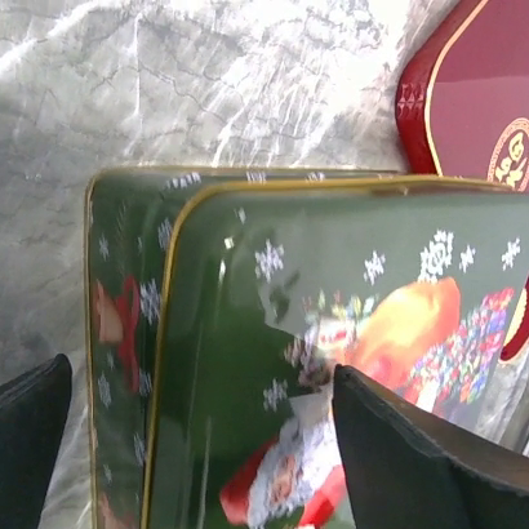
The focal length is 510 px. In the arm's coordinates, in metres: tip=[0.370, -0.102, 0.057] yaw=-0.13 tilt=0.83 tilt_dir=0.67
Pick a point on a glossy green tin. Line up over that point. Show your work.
Glossy green tin: pixel (325, 232)
Spot straight below the gripper: (200, 372)
Offset right in the picture ~ 0.021 m
Offset up in the picture ~ 0.042 m
Picture right, in the arm's axes = (cos(yaw), sin(yaw)) = (cos(-0.13), sin(-0.13)) = (0.992, -0.130)
Picture up, in the arm's axes = (-sin(yaw), cos(yaw)) = (0.130, 0.992)
Move = offset right * picture right + offset up * picture up = 0.021 * (0.992, -0.130) + 0.042 * (0.130, 0.992) = (0.026, 0.039) m
Target = tip + move = (0.370, -0.102) + (0.026, 0.039) = (0.396, -0.063) m
Length of the move = sqrt(0.026**2 + 0.039**2) = 0.047 m
Lined up to begin with (within 0.02 m)? 0.047 >= 0.02, so no
